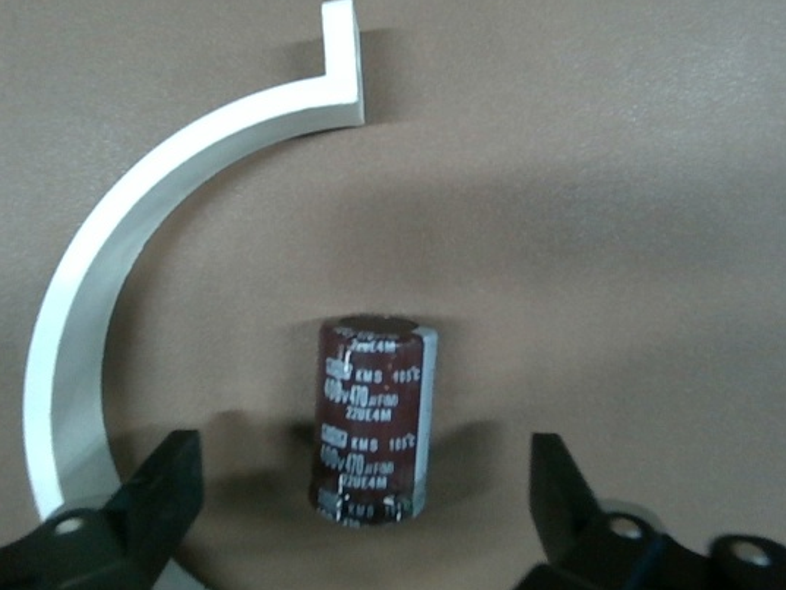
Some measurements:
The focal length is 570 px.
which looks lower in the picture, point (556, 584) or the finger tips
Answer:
Point (556, 584).
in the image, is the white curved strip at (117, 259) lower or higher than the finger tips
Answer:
Higher.
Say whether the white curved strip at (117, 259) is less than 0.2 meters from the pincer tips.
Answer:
Yes.
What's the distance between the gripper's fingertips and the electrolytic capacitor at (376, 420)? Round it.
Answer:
Approx. 4 centimeters.
